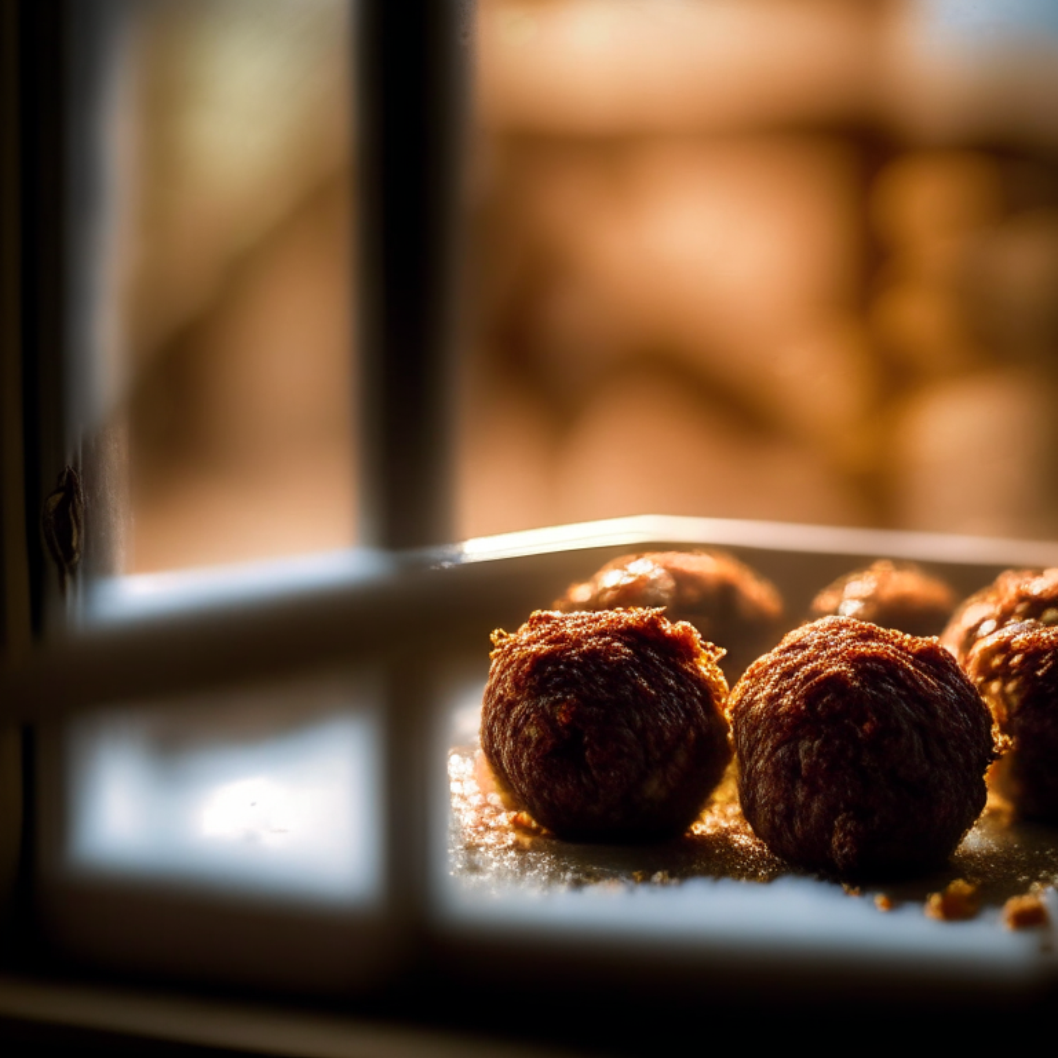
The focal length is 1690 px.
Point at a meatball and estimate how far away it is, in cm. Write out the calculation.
Position in the image: (858, 750)
Edges: (751, 667), (966, 830)
Size in pixels = √((966 − 751)² + (830 − 667)²) = 270 px
Real size ≈ 4.0 cm
Depth = focal length × real size ÷ size in pixels = 1690 × 4.0 ÷ 270 = 25.0 cm
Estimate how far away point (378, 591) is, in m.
0.302
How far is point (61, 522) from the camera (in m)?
0.212
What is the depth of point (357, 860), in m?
0.214
